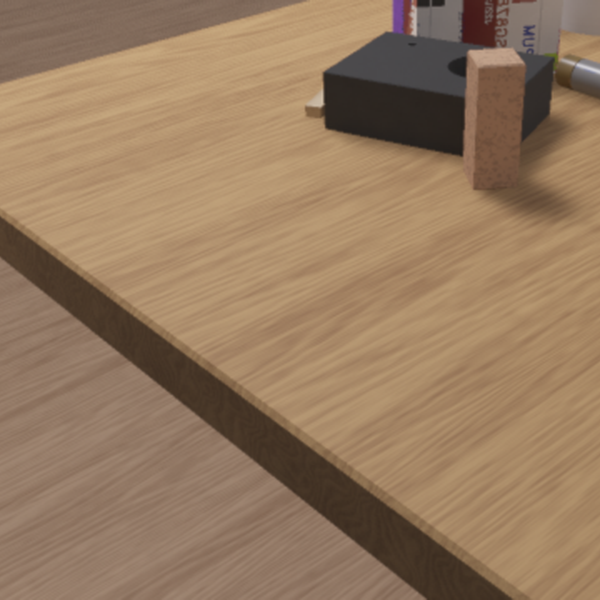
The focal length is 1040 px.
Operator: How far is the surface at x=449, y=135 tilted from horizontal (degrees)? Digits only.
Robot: 90
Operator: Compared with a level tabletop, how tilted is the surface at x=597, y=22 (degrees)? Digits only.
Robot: 90
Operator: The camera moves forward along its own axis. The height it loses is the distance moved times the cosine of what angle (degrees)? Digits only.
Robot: 58
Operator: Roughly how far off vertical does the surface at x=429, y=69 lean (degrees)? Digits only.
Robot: 90
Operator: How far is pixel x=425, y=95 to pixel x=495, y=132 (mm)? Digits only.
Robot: 53
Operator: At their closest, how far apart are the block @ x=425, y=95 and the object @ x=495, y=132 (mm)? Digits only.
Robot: 4
